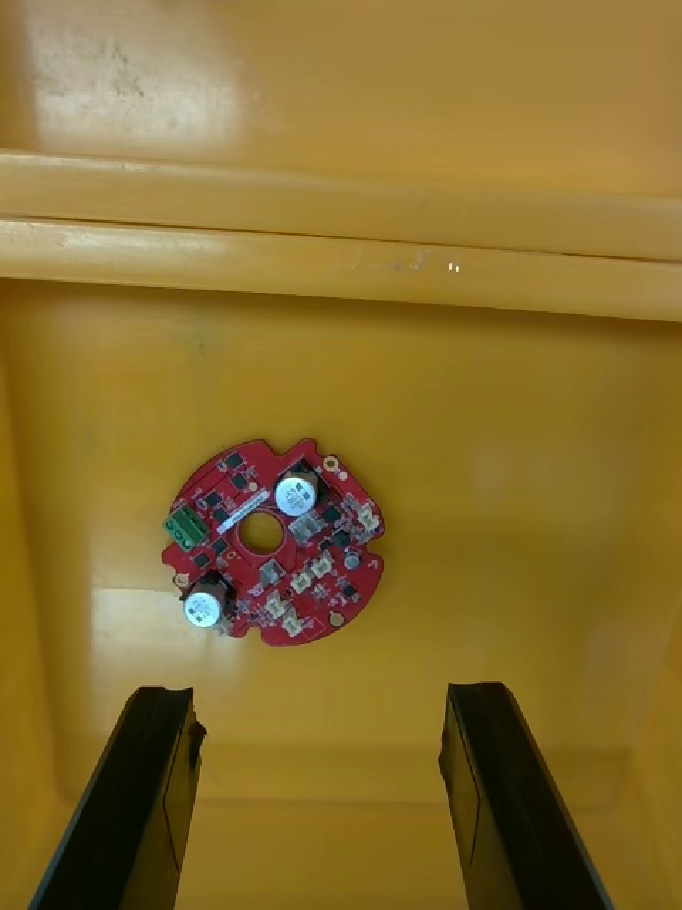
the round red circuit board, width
8.2 cm.
